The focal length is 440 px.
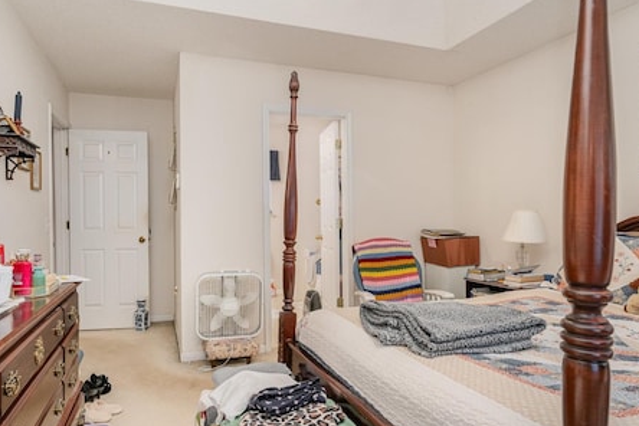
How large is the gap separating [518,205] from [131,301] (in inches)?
156

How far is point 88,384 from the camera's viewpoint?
2919 mm

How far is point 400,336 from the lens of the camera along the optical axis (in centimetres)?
161

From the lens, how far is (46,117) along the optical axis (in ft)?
11.6

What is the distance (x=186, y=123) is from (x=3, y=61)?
4.23 ft

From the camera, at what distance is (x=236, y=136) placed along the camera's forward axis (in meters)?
3.71

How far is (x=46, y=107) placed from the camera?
353cm

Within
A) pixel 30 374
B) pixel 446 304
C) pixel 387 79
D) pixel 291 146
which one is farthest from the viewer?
pixel 387 79

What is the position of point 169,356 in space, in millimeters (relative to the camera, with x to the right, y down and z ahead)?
(-1285, 1224, 3733)

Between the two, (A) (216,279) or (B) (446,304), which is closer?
(B) (446,304)

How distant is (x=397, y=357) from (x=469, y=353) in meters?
0.25

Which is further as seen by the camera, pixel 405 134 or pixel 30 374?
pixel 405 134

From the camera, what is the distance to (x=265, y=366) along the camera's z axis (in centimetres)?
212

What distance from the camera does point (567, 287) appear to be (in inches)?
31.2

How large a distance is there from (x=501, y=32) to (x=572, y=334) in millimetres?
3009

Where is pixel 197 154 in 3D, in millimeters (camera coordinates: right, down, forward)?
(-991, -473, 3591)

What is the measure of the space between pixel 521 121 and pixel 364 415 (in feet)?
9.82

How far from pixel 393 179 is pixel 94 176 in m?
3.11

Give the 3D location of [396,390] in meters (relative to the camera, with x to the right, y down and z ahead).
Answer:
(0.24, 0.55, 1.36)

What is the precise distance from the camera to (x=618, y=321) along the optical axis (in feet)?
6.47

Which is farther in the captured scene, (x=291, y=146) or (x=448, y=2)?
(x=448, y=2)

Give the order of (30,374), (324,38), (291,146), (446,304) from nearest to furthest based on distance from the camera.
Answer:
(30,374) → (446,304) → (291,146) → (324,38)

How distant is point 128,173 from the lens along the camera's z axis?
4746mm
